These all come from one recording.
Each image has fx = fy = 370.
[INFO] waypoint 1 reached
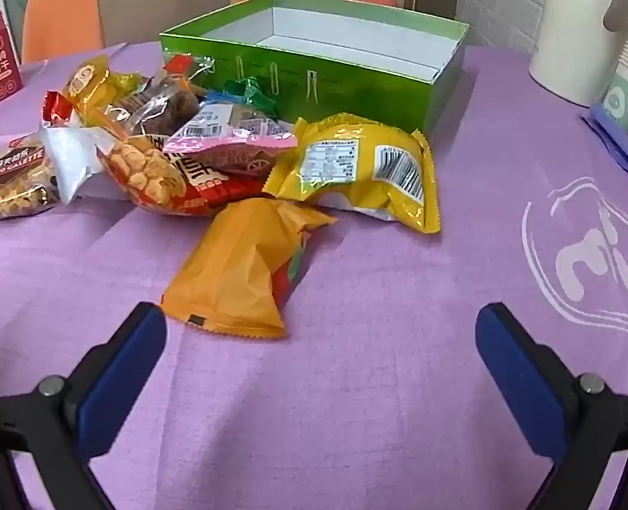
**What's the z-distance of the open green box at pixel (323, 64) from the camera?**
Estimated at 248 millimeters.

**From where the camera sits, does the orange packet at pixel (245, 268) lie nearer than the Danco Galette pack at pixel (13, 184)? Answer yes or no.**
Yes

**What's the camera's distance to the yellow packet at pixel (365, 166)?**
Roughly 209 millimeters.

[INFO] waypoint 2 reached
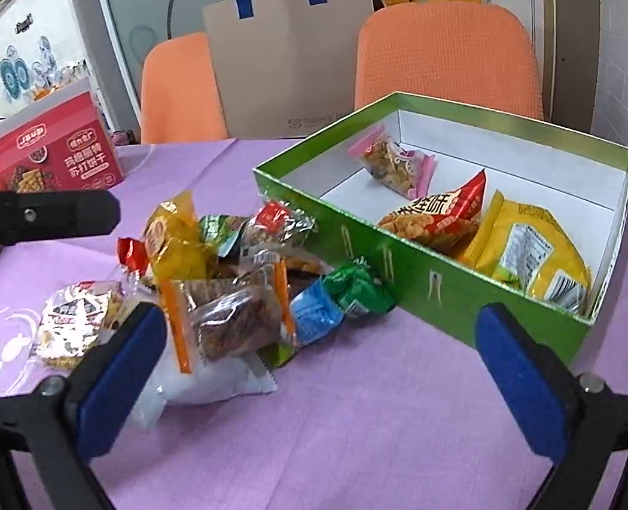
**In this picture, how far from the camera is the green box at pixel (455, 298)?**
The depth is 202 millimeters.

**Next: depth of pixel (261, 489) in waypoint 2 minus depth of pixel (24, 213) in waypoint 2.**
by 78 millimeters

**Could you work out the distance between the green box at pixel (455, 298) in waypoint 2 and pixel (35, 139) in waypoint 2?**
Roughly 571 millimeters.

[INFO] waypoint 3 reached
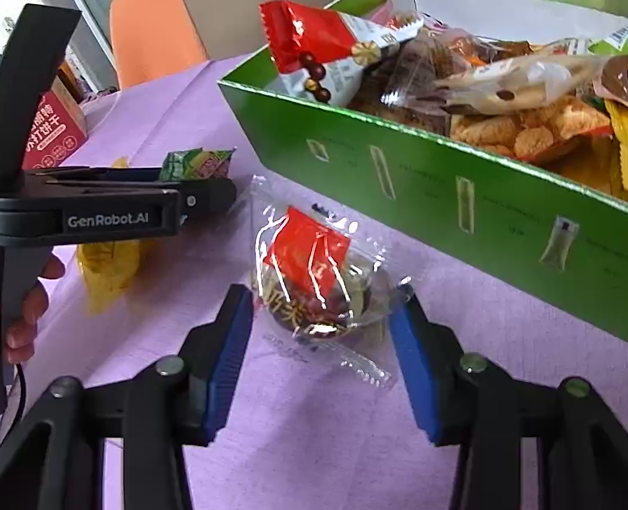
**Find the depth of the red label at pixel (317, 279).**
The depth is 109 millimeters.

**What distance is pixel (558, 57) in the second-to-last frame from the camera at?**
Approximately 725 millimeters.

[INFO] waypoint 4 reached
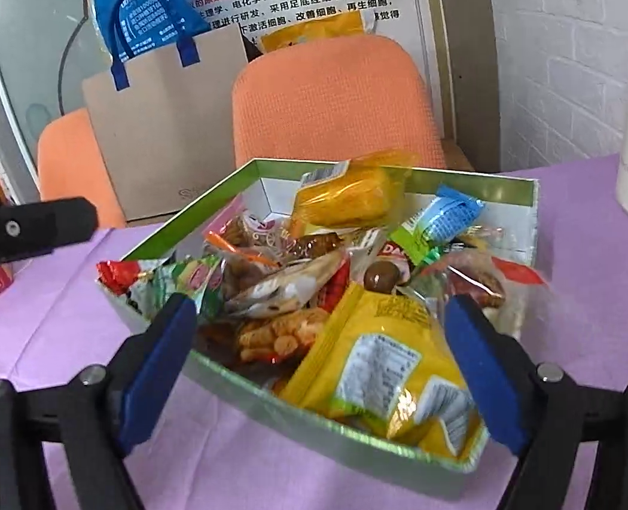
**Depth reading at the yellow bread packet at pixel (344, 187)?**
Its depth is about 283 millimeters.

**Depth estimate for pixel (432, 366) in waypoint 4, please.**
That's 162 millimeters.

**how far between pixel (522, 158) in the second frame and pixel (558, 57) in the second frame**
Approximately 742 millimeters.

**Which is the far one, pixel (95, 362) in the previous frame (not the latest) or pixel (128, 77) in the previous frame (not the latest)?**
Farther: pixel (128, 77) in the previous frame (not the latest)

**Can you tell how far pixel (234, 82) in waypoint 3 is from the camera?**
Looks like 189 millimeters.

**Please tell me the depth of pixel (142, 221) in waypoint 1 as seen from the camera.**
About 233 millimeters from the camera.

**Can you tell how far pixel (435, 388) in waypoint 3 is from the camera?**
Roughly 73 millimeters from the viewpoint.

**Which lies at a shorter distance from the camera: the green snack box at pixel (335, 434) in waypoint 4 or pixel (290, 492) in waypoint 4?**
The green snack box at pixel (335, 434) in waypoint 4 is closer to the camera.

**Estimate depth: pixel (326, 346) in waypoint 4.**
171 millimeters from the camera.

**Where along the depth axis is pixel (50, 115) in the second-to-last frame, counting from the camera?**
I'd estimate 344 millimeters.

